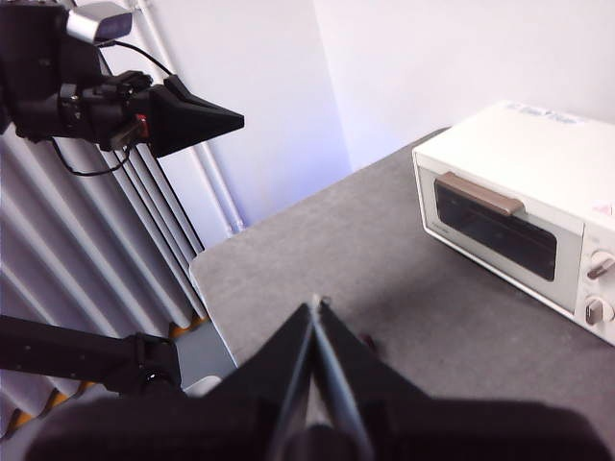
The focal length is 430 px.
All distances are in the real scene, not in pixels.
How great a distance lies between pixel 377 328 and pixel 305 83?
3.544 feet

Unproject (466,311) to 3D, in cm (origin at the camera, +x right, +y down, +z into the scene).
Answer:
(23.4, 12.8, 67.4)

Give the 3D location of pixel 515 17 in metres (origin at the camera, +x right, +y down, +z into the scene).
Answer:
(0.371, -0.392, 0.806)

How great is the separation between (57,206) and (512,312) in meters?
1.395

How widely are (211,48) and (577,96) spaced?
1.036 metres

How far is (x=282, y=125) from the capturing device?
1575 mm

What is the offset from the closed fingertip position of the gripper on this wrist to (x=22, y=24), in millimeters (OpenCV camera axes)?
(-235, -194, 221)

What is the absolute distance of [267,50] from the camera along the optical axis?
1.422 metres

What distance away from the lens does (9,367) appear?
49.6cm

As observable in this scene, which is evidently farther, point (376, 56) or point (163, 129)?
point (376, 56)

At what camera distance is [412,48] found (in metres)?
1.091

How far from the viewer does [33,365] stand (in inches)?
19.82

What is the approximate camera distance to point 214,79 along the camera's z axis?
1408 mm

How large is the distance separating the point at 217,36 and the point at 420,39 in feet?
2.121

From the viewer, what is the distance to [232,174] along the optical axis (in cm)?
159.4

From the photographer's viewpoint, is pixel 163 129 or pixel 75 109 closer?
pixel 75 109

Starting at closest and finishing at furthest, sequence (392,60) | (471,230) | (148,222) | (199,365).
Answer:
(471,230), (392,60), (148,222), (199,365)

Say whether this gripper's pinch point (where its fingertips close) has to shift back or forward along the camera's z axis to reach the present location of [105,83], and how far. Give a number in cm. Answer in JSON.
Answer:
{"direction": "forward", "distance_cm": 26.4}

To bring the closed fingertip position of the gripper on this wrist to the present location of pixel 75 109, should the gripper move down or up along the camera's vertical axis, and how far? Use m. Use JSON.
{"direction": "up", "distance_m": 0.134}

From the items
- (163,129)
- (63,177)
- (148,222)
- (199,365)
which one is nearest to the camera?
(163,129)

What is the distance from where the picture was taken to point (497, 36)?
0.858 meters

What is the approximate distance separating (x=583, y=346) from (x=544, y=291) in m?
0.084

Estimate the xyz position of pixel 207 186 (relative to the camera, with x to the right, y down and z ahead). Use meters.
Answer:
(-0.393, -0.154, 1.574)

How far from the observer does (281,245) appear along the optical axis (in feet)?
3.037

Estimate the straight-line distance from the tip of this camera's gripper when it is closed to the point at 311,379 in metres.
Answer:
0.014

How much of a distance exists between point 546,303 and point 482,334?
0.098 m

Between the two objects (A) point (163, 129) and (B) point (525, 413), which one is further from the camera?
(A) point (163, 129)
